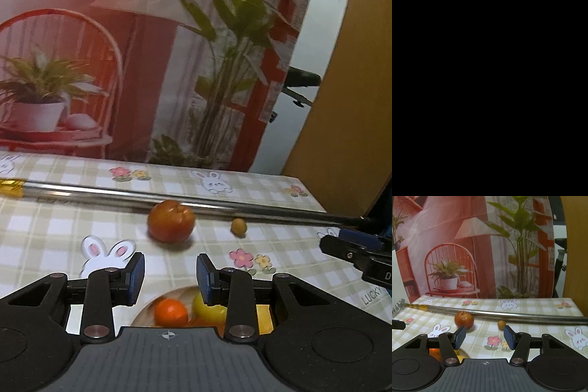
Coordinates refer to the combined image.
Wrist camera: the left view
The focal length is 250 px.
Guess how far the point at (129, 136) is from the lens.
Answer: 67.2 cm
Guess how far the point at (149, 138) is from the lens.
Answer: 69.7 cm
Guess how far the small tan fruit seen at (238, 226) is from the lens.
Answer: 41.1 cm
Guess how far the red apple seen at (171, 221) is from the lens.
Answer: 33.1 cm
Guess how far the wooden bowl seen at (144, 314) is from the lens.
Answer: 23.3 cm
